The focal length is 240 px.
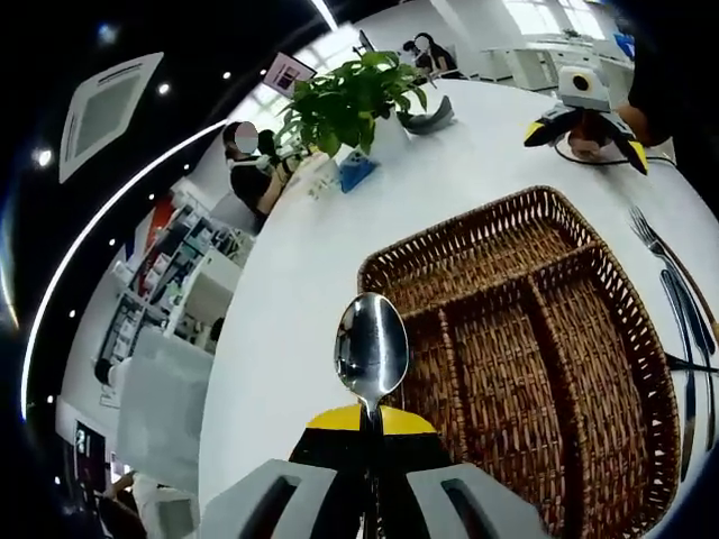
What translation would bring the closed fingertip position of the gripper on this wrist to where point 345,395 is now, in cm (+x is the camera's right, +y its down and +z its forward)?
(-2.9, 7.6, 13.8)

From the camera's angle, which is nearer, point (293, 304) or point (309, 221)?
point (293, 304)

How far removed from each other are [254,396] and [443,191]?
49.5 centimetres

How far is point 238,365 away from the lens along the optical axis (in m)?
0.455

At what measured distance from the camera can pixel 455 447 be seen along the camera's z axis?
0.159m

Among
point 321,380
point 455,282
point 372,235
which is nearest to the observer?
point 455,282

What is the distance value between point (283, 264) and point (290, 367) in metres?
0.307

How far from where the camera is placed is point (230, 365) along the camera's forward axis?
48.1 centimetres

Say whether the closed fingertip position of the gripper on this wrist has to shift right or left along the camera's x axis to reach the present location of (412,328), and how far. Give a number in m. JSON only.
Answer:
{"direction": "right", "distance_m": 0.042}

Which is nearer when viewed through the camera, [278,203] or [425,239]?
[425,239]

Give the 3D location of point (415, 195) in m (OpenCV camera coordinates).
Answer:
(0.079, -0.170, 0.403)

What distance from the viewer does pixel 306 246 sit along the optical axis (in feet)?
1.799

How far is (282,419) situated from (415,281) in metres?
0.275

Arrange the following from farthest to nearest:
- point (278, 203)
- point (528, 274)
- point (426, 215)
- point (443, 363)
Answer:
point (278, 203), point (426, 215), point (443, 363), point (528, 274)

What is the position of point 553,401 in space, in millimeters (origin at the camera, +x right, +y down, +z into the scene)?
(146, 90, 133)

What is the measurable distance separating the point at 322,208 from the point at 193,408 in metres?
0.701

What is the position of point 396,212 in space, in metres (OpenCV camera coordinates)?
(0.043, -0.136, 0.405)

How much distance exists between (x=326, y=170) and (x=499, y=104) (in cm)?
53.9

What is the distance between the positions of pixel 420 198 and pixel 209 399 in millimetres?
694

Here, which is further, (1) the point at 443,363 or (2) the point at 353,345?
(1) the point at 443,363

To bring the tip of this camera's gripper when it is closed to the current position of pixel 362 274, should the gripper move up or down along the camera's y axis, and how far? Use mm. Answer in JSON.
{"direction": "up", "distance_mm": 68}

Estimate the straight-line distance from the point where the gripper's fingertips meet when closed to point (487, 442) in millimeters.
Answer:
124

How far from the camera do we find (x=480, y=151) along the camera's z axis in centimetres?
37.1

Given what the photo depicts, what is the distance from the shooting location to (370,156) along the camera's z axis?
0.551 meters

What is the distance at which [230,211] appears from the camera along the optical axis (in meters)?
1.276

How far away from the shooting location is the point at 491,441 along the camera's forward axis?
14.6 centimetres

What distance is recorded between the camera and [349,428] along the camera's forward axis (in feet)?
0.278
